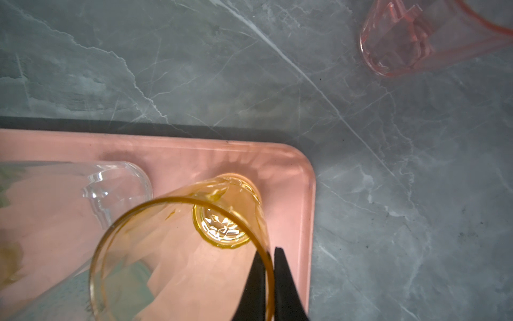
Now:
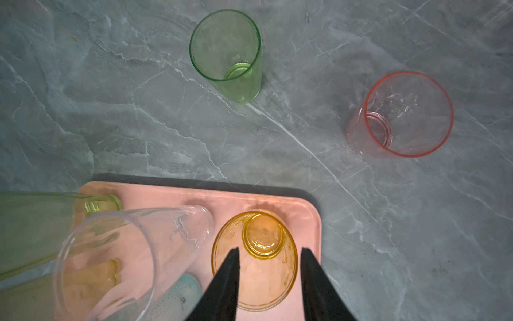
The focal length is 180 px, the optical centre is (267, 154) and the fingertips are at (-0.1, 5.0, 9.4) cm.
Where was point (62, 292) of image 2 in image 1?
out of view
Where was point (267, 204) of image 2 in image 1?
[234, 155]
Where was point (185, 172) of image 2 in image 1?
[95, 109]
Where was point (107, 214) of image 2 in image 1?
out of view
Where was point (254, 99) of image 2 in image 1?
out of view
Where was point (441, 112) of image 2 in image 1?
out of view
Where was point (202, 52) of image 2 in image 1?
out of view
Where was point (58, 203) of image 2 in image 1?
out of view
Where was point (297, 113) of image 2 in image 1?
[280, 3]
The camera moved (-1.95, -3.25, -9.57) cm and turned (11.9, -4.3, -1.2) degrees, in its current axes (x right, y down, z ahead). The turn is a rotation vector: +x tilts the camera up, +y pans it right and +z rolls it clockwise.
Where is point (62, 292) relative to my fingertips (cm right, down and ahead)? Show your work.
Match in image 1: out of view, so can't triangulate
Depth ≈ 13.4 cm
Right of the camera ≈ -15.3 cm
Down from the camera ≈ 9.5 cm
Offset = (right, down, depth) − fingertips = (-15.3, 9.5, 13.4) − (-0.1, 5.0, 9.4) = (-15.2, 4.5, 4.0) cm
Would closing now pinch that exact spot? no
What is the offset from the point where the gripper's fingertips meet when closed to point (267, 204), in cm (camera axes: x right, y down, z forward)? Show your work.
Match in image 1: (234, 155)
Lens distortion: small
With the camera's turn undone = (234, 155) rotated by (-11.9, 4.3, 1.2) degrees = (247, 192)
Disparity in x = 247 − 267 = -20 px
Pixels from centre = 247 − 267 = -20 px
Depth = (focal length × move right − pixels from centre × move ahead) / disparity = (180 × (-1.95) − (-20) × (-9.57)) / (-20) = (-351 − 191.4) / (-20) = -542.4 / (-20) = 27.1 cm
Right of the camera ≈ -0.1 cm
Down from the camera ≈ 7.0 cm
Offset = (right, down, depth) − fingertips = (-0.1, 7.0, 27.1) − (-0.1, 5.0, 9.4) = (0.0, 2.0, 17.7) cm
Would closing now pinch that exact spot? no
